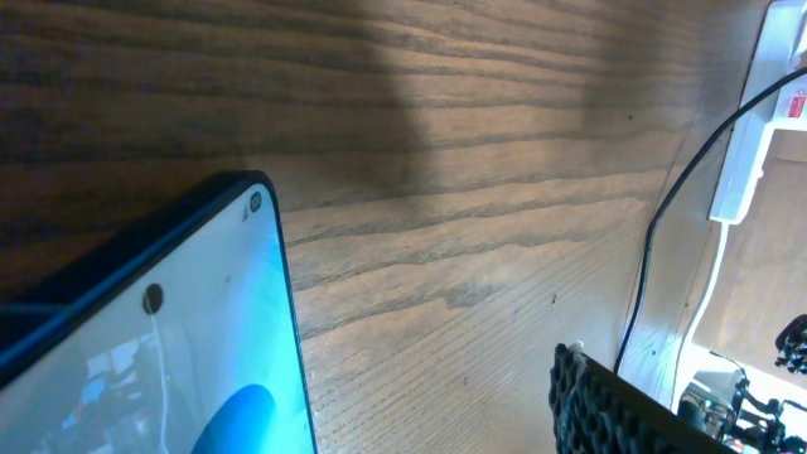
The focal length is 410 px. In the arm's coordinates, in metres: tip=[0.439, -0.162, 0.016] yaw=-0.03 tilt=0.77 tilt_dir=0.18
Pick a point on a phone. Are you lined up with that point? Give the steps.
Phone: pixel (153, 355)
Spot straight below the gripper: (337, 327)
Gap right in the image ≈ -0.046 m
Gap up in the image ≈ 0.021 m (measured in the arm's xy plane; from this camera angle, the point appears below the landing spot)
Image right, in the arm's axes = (cos(yaw), sin(yaw)) = (cos(-0.03), sin(-0.03)) = (1.000, -0.030)
Image up, in the arm's axes = (-sin(yaw), cos(yaw)) = (0.030, 1.000)
Move = gap right × image right + gap up × image up = -0.046 × (1.000, -0.030) + 0.021 × (0.030, 1.000) = (-0.045, 0.022) m
New position = tip + move = (0.439, -0.162) + (-0.045, 0.022) = (0.394, -0.140) m
Length of the move = √((-0.045)² + 0.022²) = 0.050 m
Lined up (within 0.02 m)? 0.050 ≥ 0.02, so no
